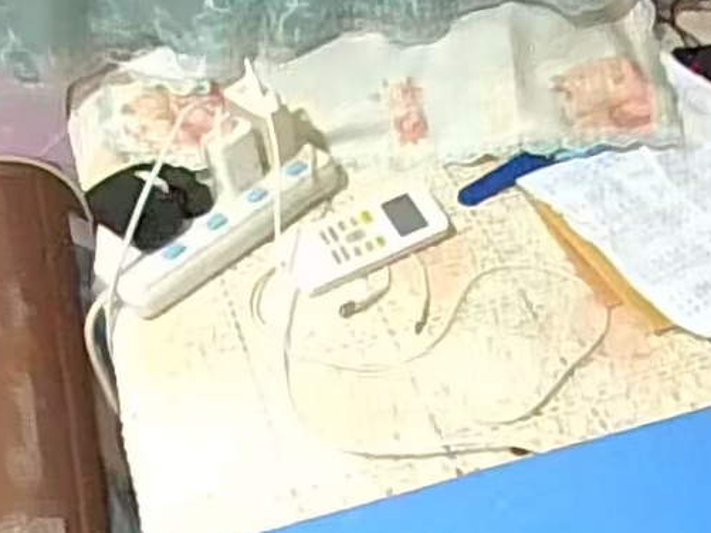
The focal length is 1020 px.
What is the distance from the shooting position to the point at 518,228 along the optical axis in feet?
2.74

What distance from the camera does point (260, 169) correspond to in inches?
33.04

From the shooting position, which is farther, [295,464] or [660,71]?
[660,71]

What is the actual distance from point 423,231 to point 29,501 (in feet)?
1.79

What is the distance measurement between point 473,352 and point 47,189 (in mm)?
800

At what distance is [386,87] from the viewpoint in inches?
35.66

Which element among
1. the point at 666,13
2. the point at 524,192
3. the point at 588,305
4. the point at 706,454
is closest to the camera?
the point at 706,454

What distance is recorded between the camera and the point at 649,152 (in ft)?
2.86

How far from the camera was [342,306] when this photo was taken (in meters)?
0.79

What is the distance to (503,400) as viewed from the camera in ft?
2.38

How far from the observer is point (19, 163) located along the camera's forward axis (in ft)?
4.54

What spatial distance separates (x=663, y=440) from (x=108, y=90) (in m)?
0.56

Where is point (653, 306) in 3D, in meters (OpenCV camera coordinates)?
(0.226, 0.031, 0.774)

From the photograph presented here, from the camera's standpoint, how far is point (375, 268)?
80.9 centimetres

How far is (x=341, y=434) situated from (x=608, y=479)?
0.599 ft

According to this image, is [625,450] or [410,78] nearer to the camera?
[625,450]

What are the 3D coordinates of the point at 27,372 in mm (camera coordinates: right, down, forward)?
(-379, 122, 1169)

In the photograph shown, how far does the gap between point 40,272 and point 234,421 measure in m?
0.63

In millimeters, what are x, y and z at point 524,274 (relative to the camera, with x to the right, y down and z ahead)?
(133, 6, 803)

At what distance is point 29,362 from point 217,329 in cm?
48.9

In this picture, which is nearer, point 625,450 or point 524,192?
point 625,450

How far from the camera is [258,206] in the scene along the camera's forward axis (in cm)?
81.8

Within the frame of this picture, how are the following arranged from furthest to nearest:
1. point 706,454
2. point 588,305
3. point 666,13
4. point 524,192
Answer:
1. point 666,13
2. point 524,192
3. point 588,305
4. point 706,454
